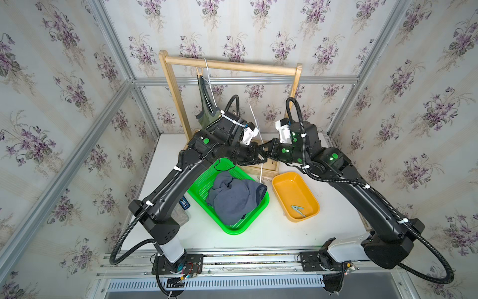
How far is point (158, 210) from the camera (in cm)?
41.3
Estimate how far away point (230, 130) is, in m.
0.491
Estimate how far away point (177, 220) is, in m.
0.832
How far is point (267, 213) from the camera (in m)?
0.887
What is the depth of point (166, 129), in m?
1.232
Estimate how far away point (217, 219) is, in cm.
77.4
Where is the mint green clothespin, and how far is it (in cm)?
(296, 208), 88.5 cm
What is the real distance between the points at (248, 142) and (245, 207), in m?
0.353
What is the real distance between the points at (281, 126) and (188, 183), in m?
0.353
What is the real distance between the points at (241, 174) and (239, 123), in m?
0.471
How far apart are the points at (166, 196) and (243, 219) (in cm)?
52.6
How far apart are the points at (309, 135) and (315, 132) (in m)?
0.028
